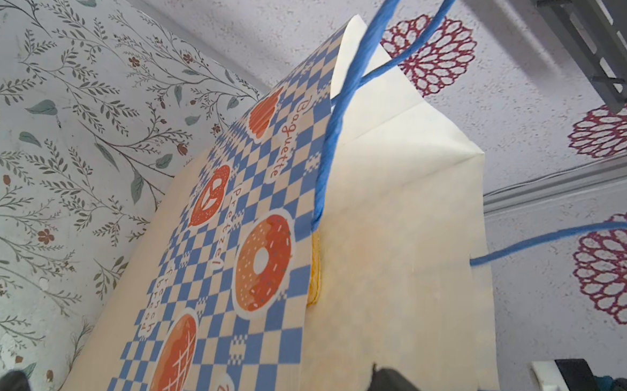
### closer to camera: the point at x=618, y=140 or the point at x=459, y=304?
point at x=459, y=304

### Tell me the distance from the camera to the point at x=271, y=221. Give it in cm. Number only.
18.5

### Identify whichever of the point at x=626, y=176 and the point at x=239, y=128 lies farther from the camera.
point at x=626, y=176

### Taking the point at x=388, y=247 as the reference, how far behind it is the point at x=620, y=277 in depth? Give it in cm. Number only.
49.9

